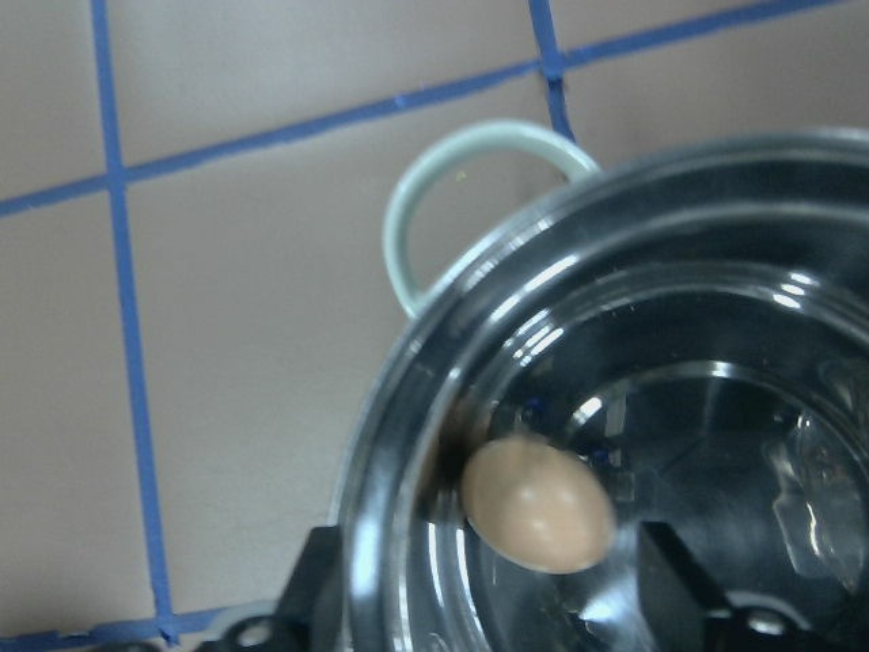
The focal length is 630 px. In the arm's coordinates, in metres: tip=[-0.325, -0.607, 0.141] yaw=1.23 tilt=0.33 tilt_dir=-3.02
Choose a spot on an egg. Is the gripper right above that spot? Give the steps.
Egg: at (535, 503)
Spot straight below the gripper: (503, 523)
Gap right in the picture ≈ 0.012 m
Gap up in the picture ≈ 0.006 m
Picture right, in the arm's axes = (cos(yaw), sin(yaw)) = (cos(1.23), sin(1.23)) = (0.334, 0.942)
Picture up, in the arm's axes = (-sin(yaw), cos(yaw)) = (-0.942, 0.334)
Move = gap right × picture right + gap up × picture up = 0.012 × (0.334, 0.942) + 0.006 × (-0.942, 0.334) = (-0.002, 0.013) m
Goal = tip + move = (-0.325, -0.607) + (-0.002, 0.013) = (-0.327, -0.594) m
Length of the move = √((-0.002)² + 0.013²) = 0.013 m
Lined up (within 0.02 m)? 0.013 < 0.02, so yes
